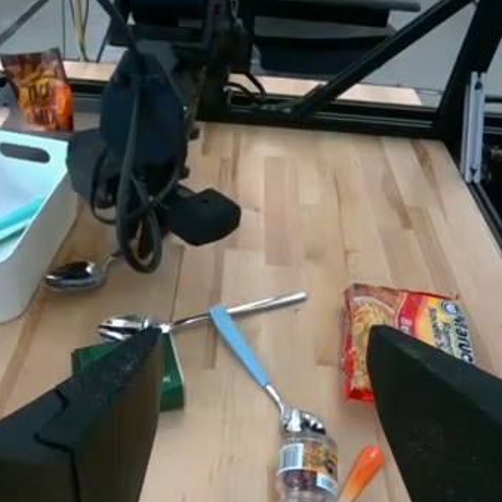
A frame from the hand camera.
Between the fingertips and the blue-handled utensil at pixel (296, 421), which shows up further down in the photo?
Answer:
the blue-handled utensil at pixel (296, 421)
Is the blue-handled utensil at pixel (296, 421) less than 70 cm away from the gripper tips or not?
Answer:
yes
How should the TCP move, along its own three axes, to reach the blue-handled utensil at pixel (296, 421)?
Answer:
right 4.6 cm, then down 18.9 cm, then forward 21.2 cm
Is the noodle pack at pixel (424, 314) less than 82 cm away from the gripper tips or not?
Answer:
yes
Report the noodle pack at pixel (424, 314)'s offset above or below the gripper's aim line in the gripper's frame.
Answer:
down 13.3 cm
